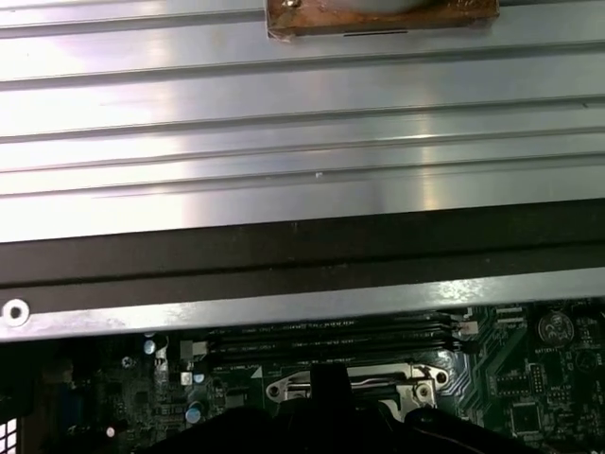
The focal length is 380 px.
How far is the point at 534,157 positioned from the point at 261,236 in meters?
0.231

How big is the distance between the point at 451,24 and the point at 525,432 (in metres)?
0.262

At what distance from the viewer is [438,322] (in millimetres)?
210

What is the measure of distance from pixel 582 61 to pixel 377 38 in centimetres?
14.5

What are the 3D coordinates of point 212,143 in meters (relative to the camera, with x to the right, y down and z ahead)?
(-0.061, -0.061, 0.256)

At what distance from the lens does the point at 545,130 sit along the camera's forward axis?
258mm

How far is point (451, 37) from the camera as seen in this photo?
25.9 centimetres

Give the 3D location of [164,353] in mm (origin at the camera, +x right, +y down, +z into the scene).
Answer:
(-78, 69, 212)

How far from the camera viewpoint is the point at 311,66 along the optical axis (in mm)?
259

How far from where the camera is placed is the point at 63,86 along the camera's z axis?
10.17 inches

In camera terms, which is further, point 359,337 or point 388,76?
point 388,76

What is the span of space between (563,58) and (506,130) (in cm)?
6.7

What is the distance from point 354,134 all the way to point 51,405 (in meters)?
0.237

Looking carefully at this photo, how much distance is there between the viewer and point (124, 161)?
0.255 meters

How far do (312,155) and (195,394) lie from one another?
0.166 meters

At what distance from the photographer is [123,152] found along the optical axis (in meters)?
0.255

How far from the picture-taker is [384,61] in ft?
0.852

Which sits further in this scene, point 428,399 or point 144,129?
point 144,129

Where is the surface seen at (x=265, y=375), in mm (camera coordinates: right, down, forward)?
(-20, 80, 210)

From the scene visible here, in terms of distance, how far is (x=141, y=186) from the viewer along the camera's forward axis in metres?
0.255

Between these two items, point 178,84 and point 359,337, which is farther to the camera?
point 178,84
